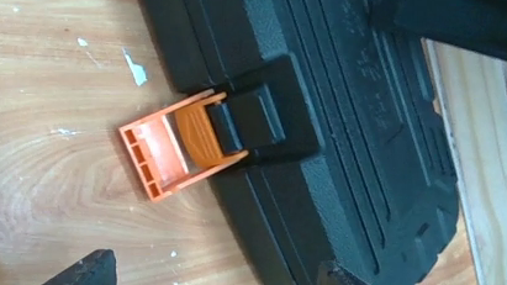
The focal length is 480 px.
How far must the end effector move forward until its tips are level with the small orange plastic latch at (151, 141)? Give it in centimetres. 7.8 cm
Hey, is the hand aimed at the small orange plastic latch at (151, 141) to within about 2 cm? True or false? false
